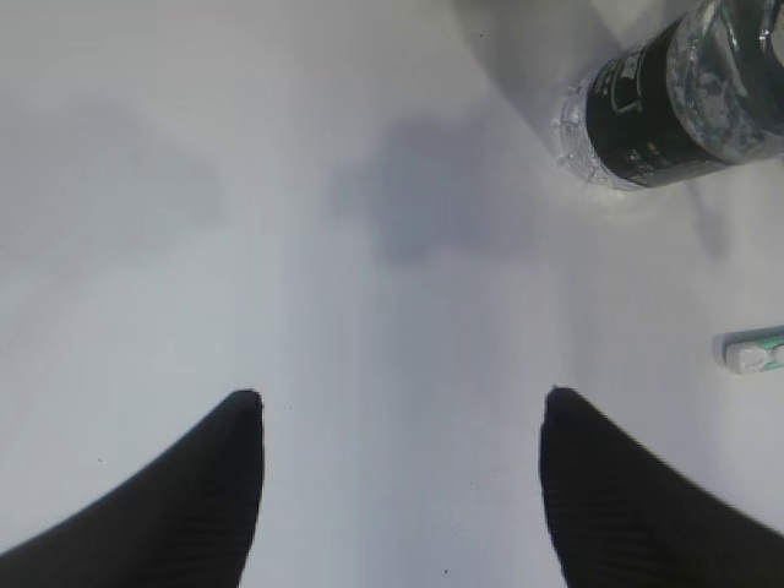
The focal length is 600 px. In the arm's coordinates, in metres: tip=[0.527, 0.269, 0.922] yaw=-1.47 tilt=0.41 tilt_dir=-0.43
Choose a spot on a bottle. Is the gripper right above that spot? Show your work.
Bottle: at (687, 107)
Going straight down, the gripper lands at: (326, 337)
Gap right in the picture ≈ 0.111 m
Gap up in the picture ≈ 0.086 m
Picture right, in the arm's axes = (cos(yaw), sin(yaw)) = (cos(-1.47), sin(-1.47)) = (0.101, -0.995)
Picture up, in the arm's axes = (-sin(yaw), cos(yaw)) = (0.995, 0.101)
Move = gap right × picture right + gap up × picture up = 0.111 × (0.101, -0.995) + 0.086 × (0.995, 0.101) = (0.097, -0.102) m
Goal = tip + move = (0.527, 0.269) + (0.097, -0.102) = (0.624, 0.167) m
Distance to move = √(0.097² + (-0.102)²) = 0.141 m
Lined up (within 0.02 m)? 0.141 ≥ 0.02, so no
